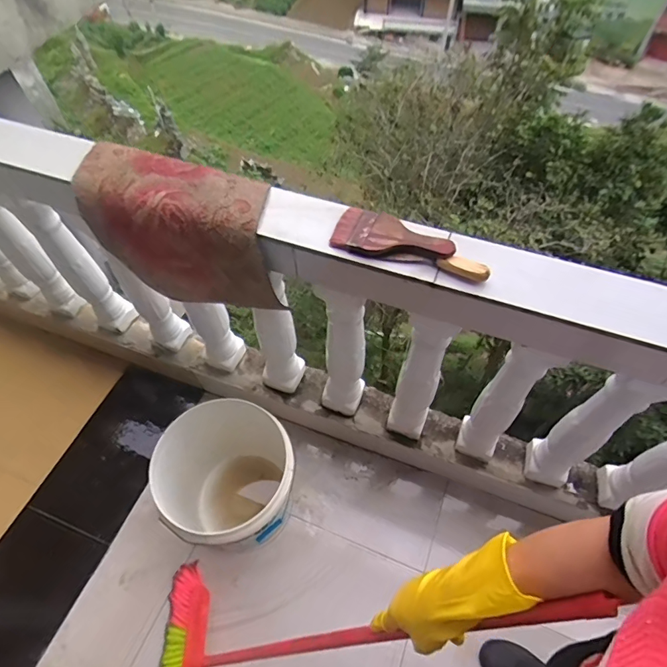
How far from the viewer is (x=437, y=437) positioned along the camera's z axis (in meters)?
1.24

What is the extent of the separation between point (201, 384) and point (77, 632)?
0.71 meters

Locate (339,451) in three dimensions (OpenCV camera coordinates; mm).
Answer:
(18, 379, 1399)

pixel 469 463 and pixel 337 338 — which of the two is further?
pixel 469 463

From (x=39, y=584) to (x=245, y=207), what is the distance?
119.1 cm

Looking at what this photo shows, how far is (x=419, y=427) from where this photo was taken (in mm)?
1192

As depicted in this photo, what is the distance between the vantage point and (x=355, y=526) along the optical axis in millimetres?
1260

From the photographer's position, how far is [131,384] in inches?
62.64

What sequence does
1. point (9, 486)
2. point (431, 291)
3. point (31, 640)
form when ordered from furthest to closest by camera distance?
point (9, 486) → point (31, 640) → point (431, 291)

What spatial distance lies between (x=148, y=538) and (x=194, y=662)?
347 millimetres

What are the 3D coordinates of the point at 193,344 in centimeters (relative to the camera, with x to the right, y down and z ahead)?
(-44.5, 3.5, 138.8)

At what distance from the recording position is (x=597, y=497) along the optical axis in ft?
3.70

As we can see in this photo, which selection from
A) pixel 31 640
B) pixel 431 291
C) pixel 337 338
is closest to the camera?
pixel 431 291

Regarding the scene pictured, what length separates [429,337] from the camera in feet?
2.79

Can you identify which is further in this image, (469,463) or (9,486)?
(9,486)

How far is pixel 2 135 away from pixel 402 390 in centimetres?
101.1

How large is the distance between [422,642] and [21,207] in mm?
1140

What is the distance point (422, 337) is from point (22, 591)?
1.27 metres

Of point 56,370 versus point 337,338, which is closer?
point 337,338

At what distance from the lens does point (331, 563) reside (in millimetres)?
1200

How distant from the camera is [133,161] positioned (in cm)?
80.5

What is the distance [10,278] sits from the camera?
1.46 metres

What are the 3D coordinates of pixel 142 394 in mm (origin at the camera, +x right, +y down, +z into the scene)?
(-703, 224, 1610)
